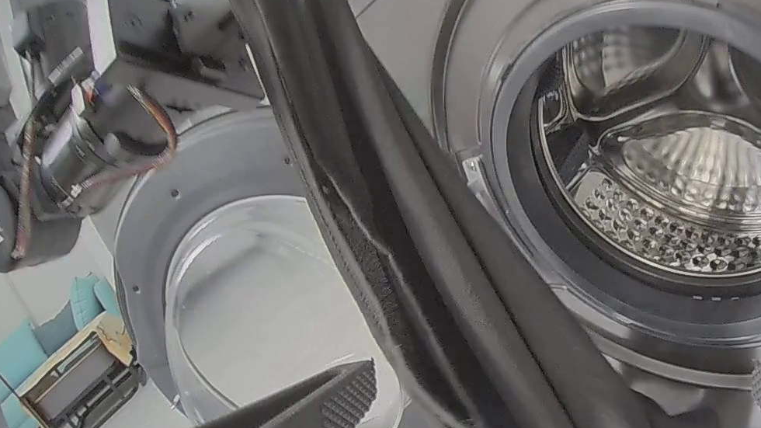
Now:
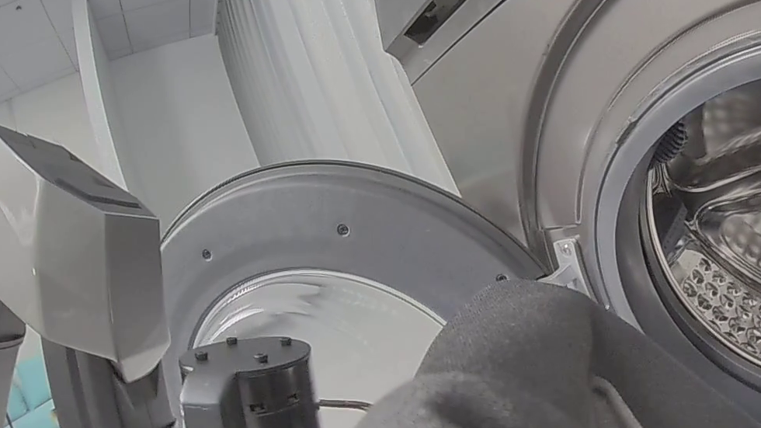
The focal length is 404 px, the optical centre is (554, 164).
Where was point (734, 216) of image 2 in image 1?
[633, 142]
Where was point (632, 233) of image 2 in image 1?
[526, 150]
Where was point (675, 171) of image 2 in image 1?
[579, 103]
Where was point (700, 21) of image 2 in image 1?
out of view
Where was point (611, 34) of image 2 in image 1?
out of view
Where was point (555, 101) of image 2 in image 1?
[456, 47]
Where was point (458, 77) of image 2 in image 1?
[378, 28]
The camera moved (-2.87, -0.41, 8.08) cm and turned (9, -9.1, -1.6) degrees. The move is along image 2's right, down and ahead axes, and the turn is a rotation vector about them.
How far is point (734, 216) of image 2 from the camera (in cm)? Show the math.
Same point in image 1: (633, 142)
Lens distortion: too large to triangulate
Depth by eye: about 54.1 cm
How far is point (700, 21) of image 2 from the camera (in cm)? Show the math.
Same point in image 1: out of view, so can't triangulate
Depth by eye: about 20.0 cm
